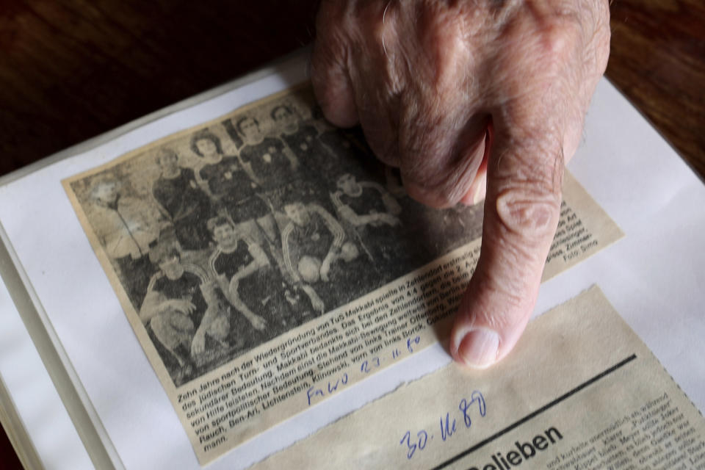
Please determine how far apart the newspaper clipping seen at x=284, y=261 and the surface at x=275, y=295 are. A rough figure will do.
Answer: 10 millimeters
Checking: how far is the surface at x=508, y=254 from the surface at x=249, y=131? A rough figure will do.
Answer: 88 millimeters
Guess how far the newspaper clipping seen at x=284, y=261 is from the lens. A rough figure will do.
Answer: 210 millimeters
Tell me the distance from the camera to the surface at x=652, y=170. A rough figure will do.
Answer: 224 millimeters
